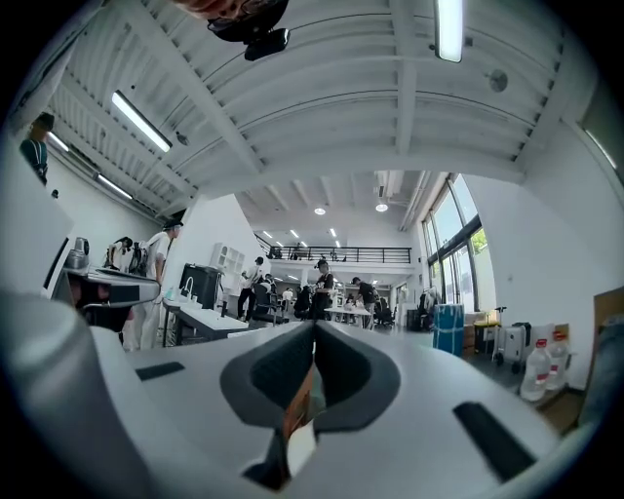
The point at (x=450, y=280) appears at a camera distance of 3.58 m.
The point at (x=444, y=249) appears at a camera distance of 3.90 m.
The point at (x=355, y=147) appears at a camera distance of 1.60 m.
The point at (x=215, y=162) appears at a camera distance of 1.94 m.
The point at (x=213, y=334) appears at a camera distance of 0.98 m.
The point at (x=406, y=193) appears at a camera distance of 5.26 m.
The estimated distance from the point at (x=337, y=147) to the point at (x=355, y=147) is 0.22 m.
